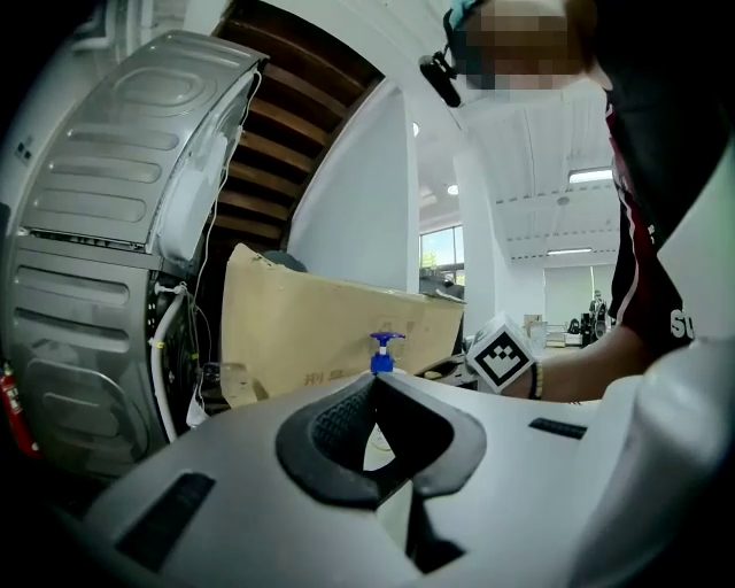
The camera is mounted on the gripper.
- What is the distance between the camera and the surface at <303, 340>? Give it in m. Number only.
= 0.194
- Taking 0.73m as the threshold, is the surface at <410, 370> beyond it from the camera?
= No.
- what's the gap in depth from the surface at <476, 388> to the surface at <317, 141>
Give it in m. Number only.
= 0.937
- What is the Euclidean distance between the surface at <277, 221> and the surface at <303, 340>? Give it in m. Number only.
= 1.887
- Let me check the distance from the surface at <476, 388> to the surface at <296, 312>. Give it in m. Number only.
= 0.263
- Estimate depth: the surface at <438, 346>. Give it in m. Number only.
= 0.398
